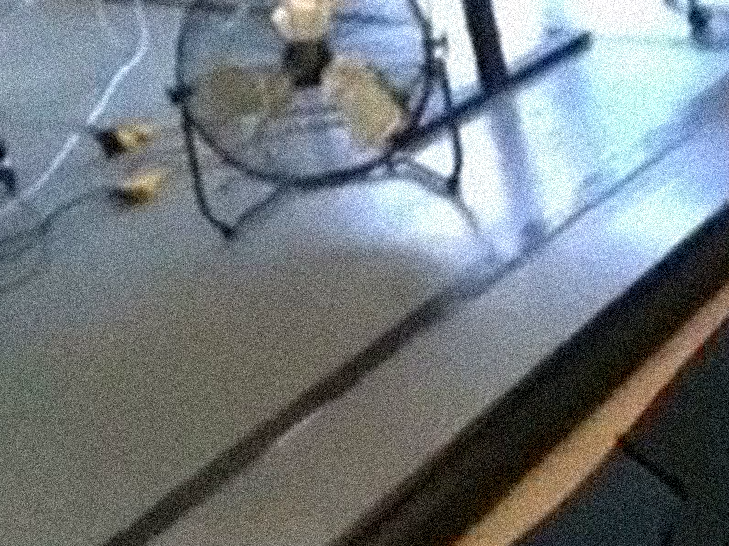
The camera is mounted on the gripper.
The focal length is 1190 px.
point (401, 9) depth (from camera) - 303 cm
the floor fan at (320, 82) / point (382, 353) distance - 101 cm
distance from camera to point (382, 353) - 209 cm
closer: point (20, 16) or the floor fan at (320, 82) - the floor fan at (320, 82)
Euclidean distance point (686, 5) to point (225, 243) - 155 cm
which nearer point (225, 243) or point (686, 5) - point (225, 243)
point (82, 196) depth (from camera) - 326 cm
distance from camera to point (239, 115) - 293 cm
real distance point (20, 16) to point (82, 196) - 197 cm
